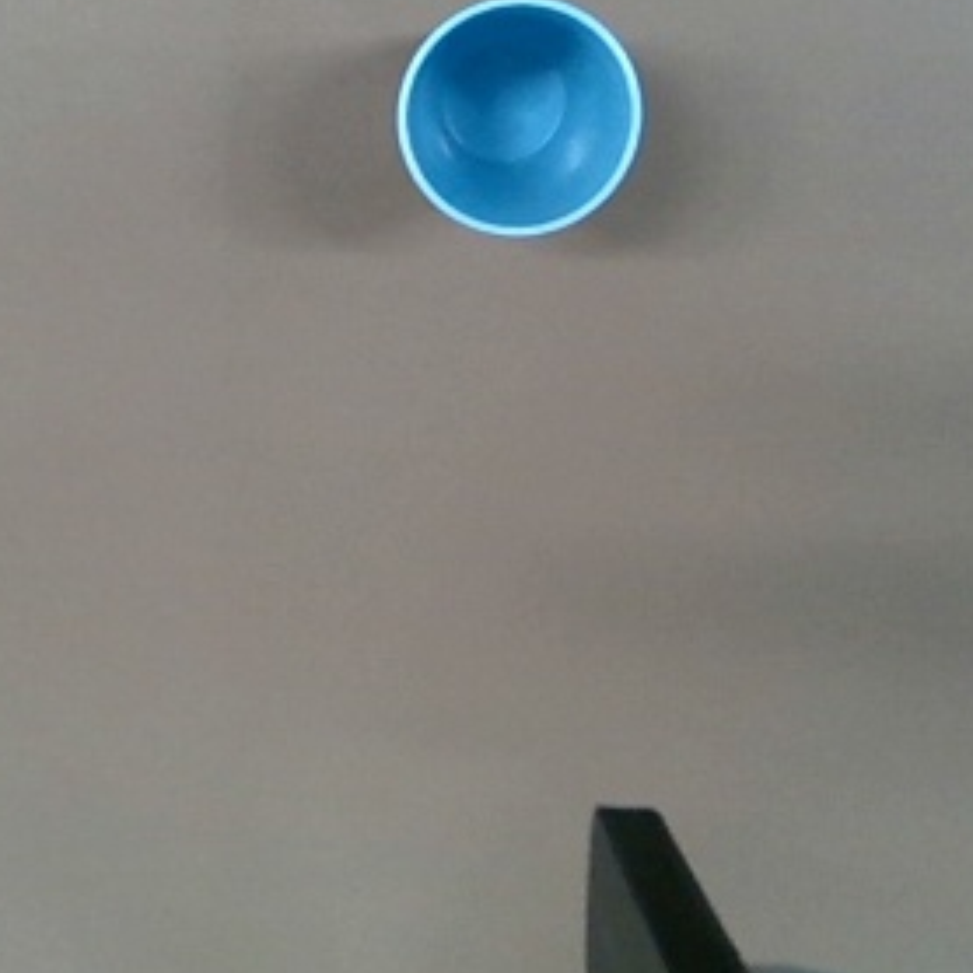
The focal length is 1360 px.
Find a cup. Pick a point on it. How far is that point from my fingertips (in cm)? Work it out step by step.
Where the fingertips would meet: pixel (206, 834), depth: about 16.4 cm
Cup: pixel (516, 106), depth: about 52.6 cm
Forward = object depth - fingertip depth = 52.6 - 16.4 = 36.2 cm
Right of the fingertips: about 9.6 cm
Down from the fingertips: about -15.1 cm
Distance = sqrt(forward^2 + right^2 + down^2) = sqrt(36.2^2 + 9.6^2 + (-15.1)^2) = 40.4 cm
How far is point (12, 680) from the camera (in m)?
0.620
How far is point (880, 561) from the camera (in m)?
0.566
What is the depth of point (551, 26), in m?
0.473
